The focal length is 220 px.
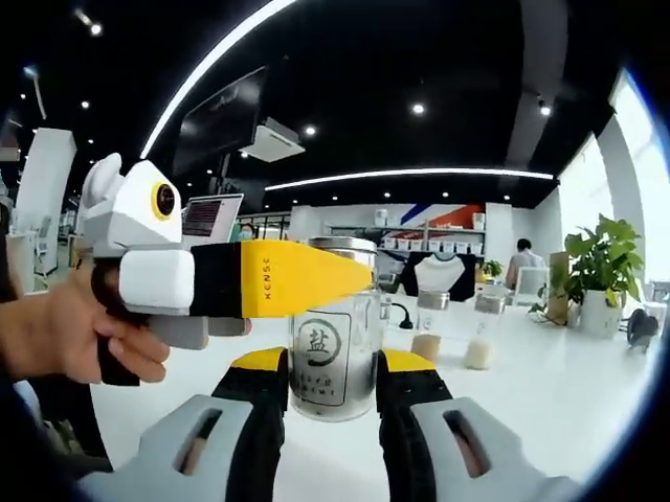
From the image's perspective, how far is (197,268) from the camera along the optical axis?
0.069 meters

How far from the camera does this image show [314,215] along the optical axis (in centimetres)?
592.9

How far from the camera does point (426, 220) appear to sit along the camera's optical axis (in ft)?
16.240

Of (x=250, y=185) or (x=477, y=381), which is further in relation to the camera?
(x=250, y=185)

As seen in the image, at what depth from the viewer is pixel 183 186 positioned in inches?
180.69

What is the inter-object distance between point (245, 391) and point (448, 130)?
3.563 m

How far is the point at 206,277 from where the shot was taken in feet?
0.224

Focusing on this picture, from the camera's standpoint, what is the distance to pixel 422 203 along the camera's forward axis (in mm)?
5092

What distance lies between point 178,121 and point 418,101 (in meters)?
3.699

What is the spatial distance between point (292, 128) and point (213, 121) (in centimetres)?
289.3

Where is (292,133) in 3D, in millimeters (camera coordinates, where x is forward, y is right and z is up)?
(2953, -611, 1774)

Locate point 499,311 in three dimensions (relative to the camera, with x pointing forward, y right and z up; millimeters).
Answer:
(259, 255, -92)

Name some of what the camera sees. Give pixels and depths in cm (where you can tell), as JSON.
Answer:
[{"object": "circled character", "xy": [318, 343], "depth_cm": 8.5}, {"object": "clear glass jar", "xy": [335, 355]}, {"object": "white table", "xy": [544, 408]}, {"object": "laptop screen", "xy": [211, 218], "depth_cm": 75.2}]

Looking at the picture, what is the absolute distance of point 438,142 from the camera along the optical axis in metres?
2.977

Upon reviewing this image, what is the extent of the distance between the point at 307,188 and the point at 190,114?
5.290 metres

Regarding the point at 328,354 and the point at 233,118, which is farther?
the point at 233,118

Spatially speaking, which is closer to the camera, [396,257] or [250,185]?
[250,185]

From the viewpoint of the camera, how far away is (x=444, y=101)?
202.6 centimetres
